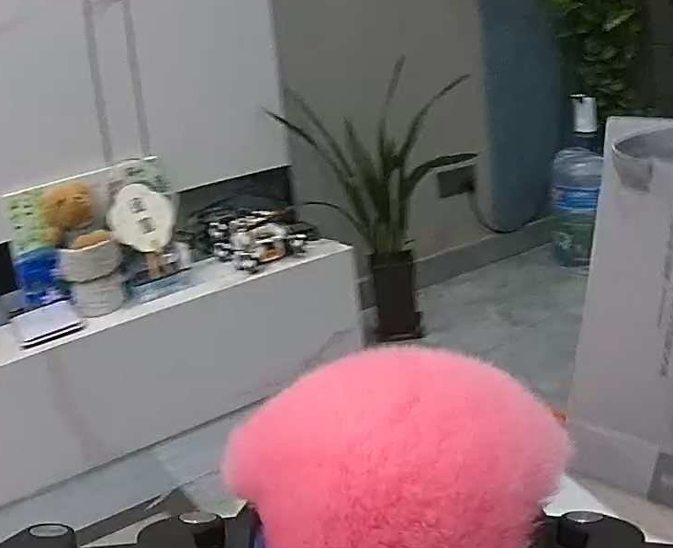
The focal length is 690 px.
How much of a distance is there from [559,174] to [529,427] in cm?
220.4

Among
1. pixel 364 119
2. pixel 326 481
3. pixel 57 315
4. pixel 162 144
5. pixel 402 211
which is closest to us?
pixel 326 481

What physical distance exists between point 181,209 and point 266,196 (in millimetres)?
247

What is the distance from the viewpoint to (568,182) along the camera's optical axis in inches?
84.42

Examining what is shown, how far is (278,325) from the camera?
163.2 cm

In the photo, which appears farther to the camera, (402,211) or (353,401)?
(402,211)

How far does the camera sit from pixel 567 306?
76.71 inches

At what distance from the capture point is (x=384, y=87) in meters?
2.008

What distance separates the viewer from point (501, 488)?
10.8 cm

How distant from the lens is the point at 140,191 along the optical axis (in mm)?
1584

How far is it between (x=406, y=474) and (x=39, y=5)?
162.6 cm

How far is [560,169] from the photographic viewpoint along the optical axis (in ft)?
7.116

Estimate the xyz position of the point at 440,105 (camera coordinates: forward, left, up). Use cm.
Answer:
(214.4, -32.5, 54.4)

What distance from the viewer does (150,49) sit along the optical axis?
159.2 cm

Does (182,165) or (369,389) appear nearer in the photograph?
(369,389)

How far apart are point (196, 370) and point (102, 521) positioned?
1.377 feet

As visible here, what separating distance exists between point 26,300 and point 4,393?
309 mm

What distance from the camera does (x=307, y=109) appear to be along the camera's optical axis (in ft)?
6.155

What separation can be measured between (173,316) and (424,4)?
1.255 metres

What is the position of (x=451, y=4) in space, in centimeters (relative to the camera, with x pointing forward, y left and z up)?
(208.5, -35.6, 87.8)

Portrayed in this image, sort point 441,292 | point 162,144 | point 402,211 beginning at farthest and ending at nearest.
point 441,292
point 402,211
point 162,144

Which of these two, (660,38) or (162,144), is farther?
(660,38)

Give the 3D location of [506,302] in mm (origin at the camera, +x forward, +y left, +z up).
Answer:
(2033, -512, -82)
